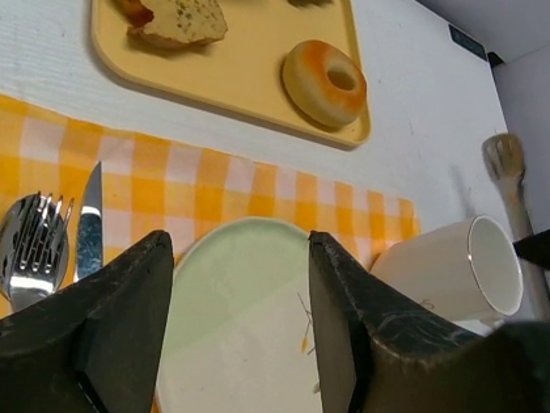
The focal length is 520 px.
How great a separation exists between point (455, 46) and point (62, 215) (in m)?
0.682

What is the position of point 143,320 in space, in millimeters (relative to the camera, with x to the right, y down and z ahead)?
(-29, 25, 114)

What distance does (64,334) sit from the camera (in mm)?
73

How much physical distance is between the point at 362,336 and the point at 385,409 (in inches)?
0.56

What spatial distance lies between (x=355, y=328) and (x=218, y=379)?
294 millimetres

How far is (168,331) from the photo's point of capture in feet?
1.109

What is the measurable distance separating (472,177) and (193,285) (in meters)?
0.476

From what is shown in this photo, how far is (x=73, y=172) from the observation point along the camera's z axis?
0.331m

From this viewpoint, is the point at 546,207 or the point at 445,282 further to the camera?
the point at 546,207

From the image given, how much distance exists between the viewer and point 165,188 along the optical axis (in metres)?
0.372

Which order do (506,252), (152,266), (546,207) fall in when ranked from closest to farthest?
(152,266), (506,252), (546,207)

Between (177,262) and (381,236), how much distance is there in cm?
23.6

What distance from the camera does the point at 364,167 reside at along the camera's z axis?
0.546 meters

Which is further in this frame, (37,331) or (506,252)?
(506,252)

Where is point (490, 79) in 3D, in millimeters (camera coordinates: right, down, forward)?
(354, -209, 845)

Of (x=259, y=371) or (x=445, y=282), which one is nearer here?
(x=259, y=371)

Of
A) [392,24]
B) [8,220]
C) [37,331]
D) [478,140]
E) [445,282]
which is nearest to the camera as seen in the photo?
[37,331]

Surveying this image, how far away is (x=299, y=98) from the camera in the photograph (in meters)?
0.483

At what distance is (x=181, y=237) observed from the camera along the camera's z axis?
37.1 cm

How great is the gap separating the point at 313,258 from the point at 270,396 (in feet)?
0.897

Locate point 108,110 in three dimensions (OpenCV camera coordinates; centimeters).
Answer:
(-12.0, -6.9, 36.4)

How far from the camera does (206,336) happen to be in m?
0.357

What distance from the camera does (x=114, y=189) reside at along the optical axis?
34.8 centimetres
